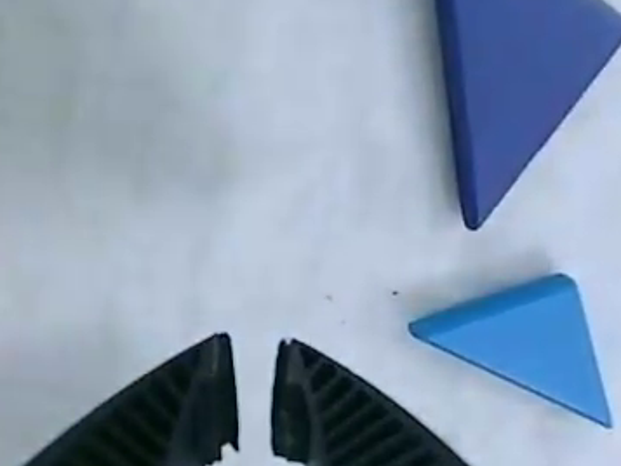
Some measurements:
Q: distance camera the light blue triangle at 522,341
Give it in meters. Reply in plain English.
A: Seen from the camera, the light blue triangle at 522,341 lies at a depth of 0.161 meters.
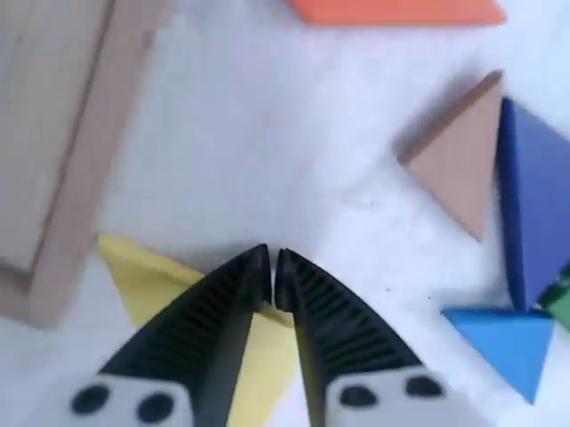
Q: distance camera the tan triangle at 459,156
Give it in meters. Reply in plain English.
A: Seen from the camera, the tan triangle at 459,156 lies at a depth of 0.107 meters.
